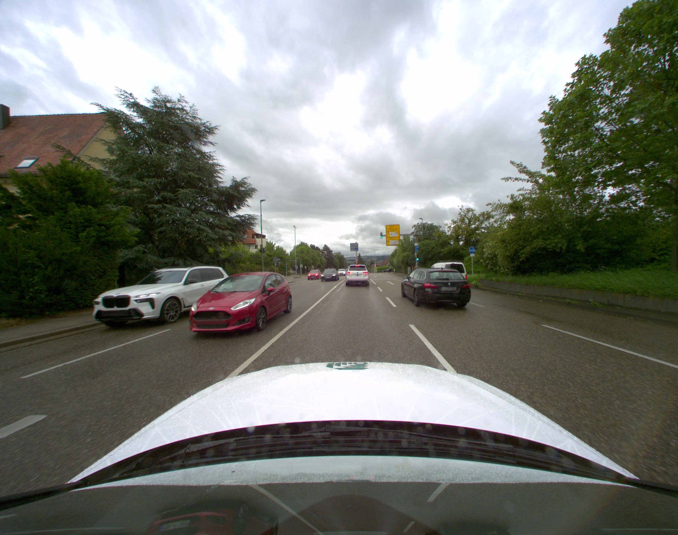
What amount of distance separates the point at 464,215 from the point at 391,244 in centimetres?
1038

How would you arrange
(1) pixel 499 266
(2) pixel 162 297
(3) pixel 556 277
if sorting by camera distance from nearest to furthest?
1. (2) pixel 162 297
2. (3) pixel 556 277
3. (1) pixel 499 266

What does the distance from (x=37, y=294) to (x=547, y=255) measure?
20460 mm

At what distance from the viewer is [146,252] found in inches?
691

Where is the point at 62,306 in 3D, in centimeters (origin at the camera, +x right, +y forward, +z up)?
(-1024, 922, -145)

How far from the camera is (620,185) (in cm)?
1164

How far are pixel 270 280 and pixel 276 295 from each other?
98 cm

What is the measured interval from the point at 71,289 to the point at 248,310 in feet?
26.5

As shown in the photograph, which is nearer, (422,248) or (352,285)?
(352,285)

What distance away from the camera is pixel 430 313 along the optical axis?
814 cm

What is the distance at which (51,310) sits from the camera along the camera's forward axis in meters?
8.65

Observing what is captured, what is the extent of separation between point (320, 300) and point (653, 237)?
1529 cm

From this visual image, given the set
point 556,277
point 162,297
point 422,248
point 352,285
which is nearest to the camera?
point 162,297

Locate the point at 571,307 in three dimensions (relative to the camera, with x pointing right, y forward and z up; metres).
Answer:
(8.34, 9.28, -1.49)

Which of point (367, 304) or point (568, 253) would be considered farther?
point (568, 253)

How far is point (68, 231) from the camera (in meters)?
9.29

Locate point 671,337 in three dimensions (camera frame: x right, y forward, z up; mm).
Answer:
(6844, 5292, -1483)

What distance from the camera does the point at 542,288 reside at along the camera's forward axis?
39.1 ft

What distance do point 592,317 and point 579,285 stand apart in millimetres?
3226

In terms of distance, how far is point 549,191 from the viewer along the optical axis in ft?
39.9

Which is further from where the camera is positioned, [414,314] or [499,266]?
[499,266]

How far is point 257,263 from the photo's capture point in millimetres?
32327

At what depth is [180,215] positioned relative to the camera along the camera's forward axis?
53.9 feet
